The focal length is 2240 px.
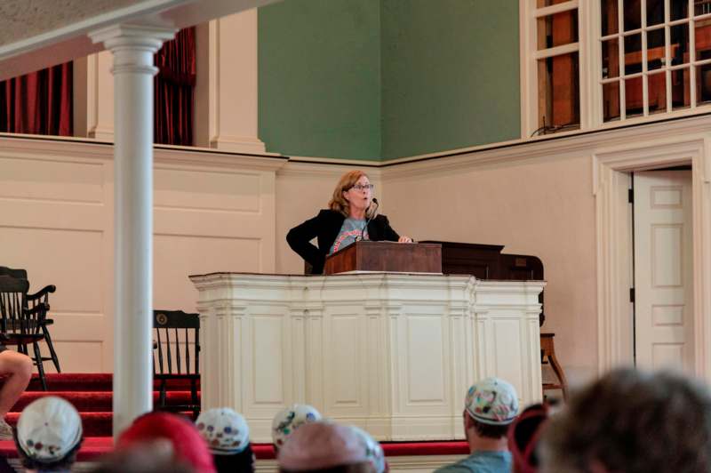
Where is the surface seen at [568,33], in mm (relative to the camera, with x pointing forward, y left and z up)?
(19213, -1827, 1743)

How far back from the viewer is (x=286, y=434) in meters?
6.39

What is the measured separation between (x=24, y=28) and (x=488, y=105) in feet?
32.4

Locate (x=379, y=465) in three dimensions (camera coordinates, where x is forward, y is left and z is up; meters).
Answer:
(4.08, -0.04, -0.42)

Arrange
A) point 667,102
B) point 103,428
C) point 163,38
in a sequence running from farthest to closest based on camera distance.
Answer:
point 667,102, point 103,428, point 163,38

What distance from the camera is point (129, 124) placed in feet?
31.1

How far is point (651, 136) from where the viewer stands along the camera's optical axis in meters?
17.7

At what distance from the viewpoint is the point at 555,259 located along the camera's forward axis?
1863 cm

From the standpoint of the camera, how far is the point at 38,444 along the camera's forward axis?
5.81 metres

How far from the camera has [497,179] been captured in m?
19.6

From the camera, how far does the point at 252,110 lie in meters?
20.0

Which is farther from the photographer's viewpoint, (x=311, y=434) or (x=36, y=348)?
(x=36, y=348)

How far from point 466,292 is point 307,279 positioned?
3.05 ft

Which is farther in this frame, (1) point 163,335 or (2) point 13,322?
(1) point 163,335

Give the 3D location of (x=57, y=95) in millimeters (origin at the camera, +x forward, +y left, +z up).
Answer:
(19740, 2630, 1242)

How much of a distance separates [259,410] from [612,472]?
33.4 ft

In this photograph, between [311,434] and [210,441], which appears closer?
[311,434]

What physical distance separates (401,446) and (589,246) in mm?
6567

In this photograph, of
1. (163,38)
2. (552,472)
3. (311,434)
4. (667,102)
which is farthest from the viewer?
(667,102)

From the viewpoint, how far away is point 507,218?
19356mm

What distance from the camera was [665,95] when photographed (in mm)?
17887

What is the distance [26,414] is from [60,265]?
40.8ft

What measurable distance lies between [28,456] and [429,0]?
15.5 meters
